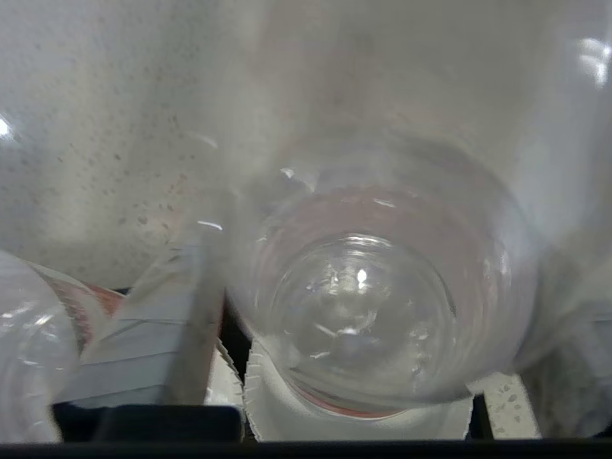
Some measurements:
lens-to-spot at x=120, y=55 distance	22 centimetres
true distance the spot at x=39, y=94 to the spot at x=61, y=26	4 centimetres
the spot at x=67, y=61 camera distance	22 centimetres
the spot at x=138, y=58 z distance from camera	22 centimetres
